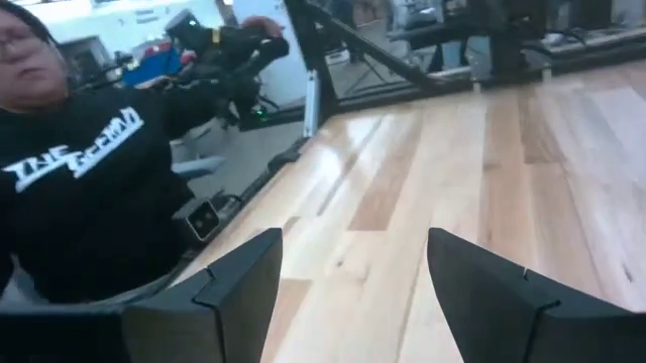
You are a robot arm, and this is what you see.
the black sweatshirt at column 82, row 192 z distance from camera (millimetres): 460
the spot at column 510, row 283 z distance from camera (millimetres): 68
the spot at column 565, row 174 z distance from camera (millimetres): 326
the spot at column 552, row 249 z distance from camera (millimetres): 255
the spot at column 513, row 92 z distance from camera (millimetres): 548
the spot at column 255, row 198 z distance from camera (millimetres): 508
